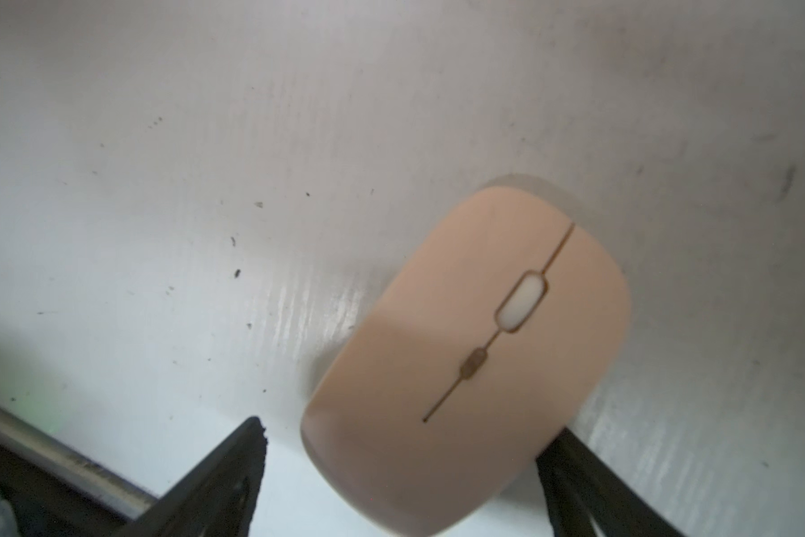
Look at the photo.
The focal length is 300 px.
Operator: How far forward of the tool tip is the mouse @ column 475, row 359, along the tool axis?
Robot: 7 mm
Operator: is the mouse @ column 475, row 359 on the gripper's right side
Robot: yes
